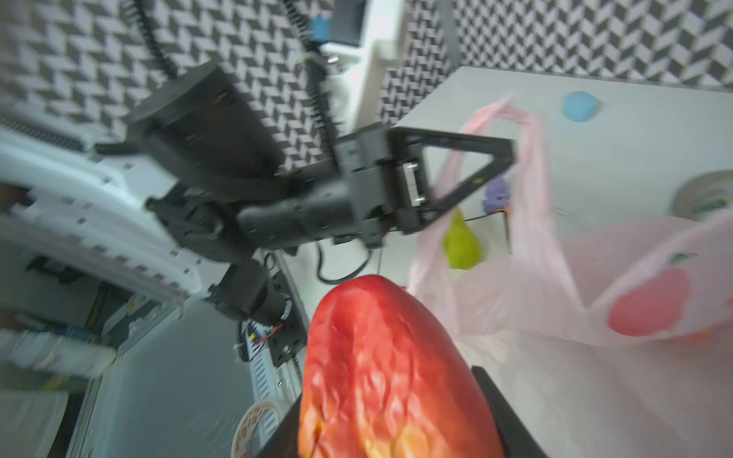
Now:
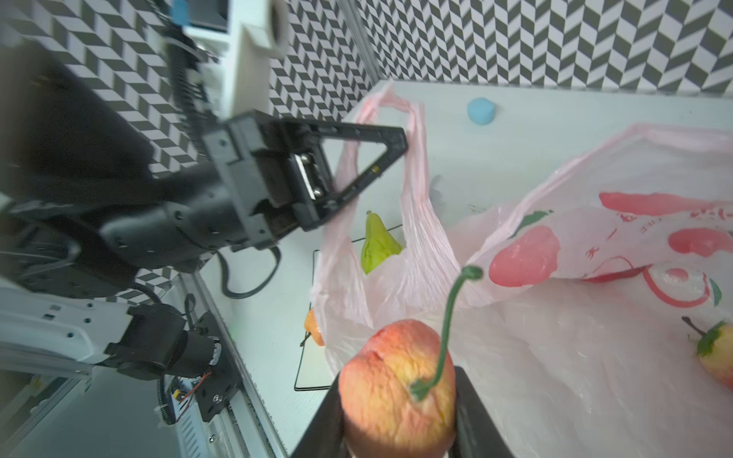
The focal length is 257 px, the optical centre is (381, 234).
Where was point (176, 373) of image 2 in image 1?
[255, 319]
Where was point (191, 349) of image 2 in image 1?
[268, 301]
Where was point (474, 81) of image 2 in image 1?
[573, 73]
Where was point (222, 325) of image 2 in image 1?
[292, 285]
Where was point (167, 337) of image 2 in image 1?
[254, 288]
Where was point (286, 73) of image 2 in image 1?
hidden
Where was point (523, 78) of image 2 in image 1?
[637, 72]
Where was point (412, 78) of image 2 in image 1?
[498, 66]
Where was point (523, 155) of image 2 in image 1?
[629, 160]
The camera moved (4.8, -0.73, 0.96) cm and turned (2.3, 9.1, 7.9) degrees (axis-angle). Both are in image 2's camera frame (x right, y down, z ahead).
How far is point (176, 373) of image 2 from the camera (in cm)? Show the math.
In image 1: (255, 319)
Lens distortion: small, but non-square pixels can throw off triangulation
Estimated depth ≈ 37.2 cm
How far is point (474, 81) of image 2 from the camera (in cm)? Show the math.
In image 1: (573, 73)
Lens distortion: small, but non-square pixels can throw off triangulation
Estimated depth ≈ 57.6 cm
